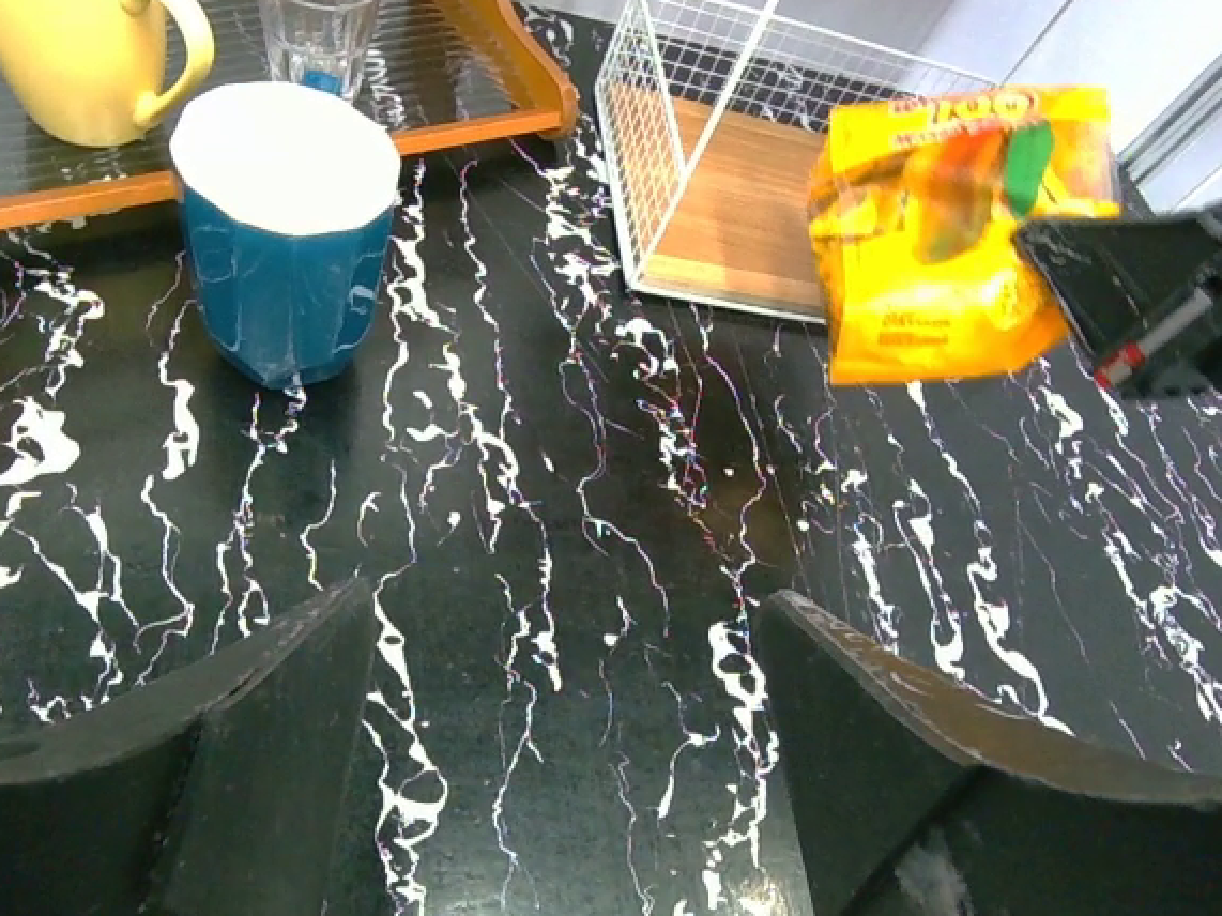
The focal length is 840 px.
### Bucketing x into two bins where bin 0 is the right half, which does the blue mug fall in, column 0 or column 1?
column 1

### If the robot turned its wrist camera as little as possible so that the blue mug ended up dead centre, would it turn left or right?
left

